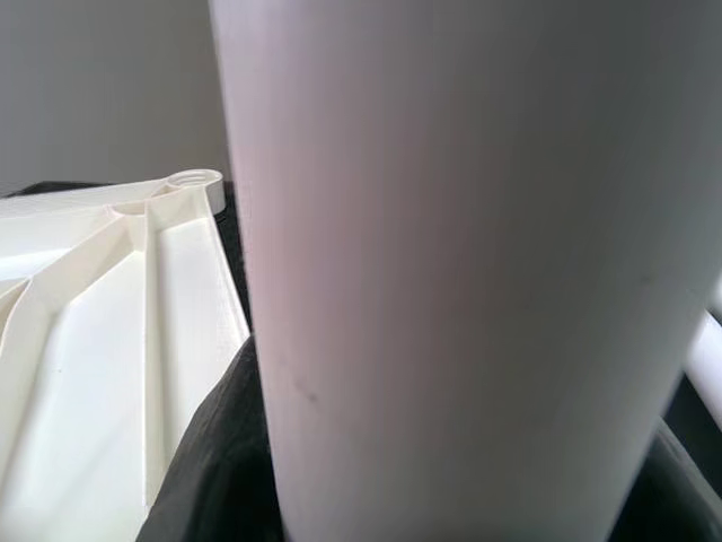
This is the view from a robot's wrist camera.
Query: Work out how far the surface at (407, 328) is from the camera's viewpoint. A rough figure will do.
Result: 5cm.
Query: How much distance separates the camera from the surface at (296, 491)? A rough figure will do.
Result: 6cm.
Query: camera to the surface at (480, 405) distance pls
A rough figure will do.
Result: 5cm.
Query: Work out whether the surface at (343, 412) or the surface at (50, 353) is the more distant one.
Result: The surface at (50, 353).
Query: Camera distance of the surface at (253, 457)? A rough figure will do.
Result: 6cm.
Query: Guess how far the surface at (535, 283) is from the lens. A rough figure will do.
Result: 5cm.
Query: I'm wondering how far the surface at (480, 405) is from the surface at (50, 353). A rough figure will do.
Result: 36cm.
